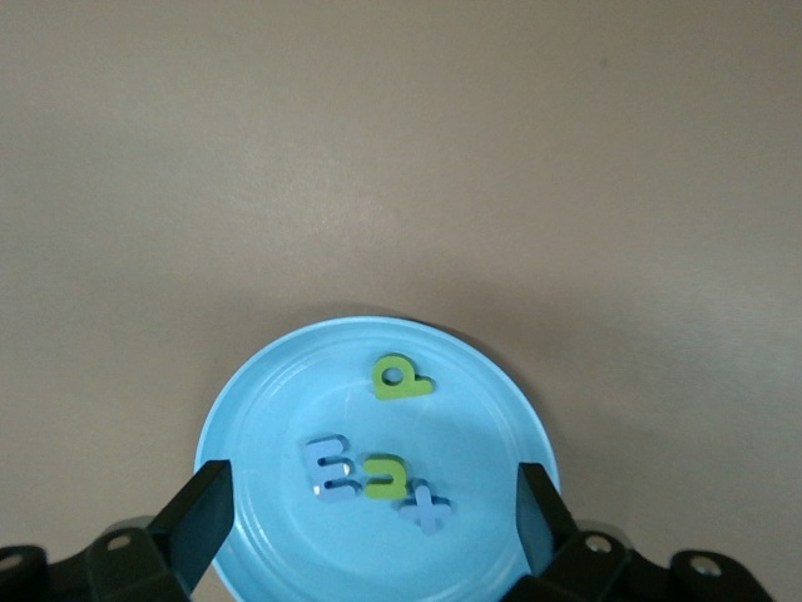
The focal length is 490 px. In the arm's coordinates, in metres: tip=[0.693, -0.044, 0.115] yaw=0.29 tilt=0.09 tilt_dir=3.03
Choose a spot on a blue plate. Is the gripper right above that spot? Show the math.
Blue plate: at (316, 536)
Spot straight below the gripper: (402, 405)
Gap right in the picture: about -0.053 m
Gap up in the picture: about -0.079 m
Picture right, in the arm's axes = (cos(yaw), sin(yaw)) = (cos(0.29), sin(0.29)) = (0.958, 0.286)
Picture up, in the arm's axes = (-sin(yaw), cos(yaw)) = (-0.286, 0.958)
Move = gap right * picture right + gap up * picture up = -0.053 * (0.958, 0.286) + (-0.079) * (-0.286, 0.958) = (-0.028, -0.091) m
Goal = tip + move = (0.693, -0.044) + (-0.028, -0.091) = (0.665, -0.135) m
Distance to move = sqrt((-0.028)^2 + (-0.091)^2) = 0.095 m
Lined up (within 0.02 m)? 0.095 >= 0.02, so no
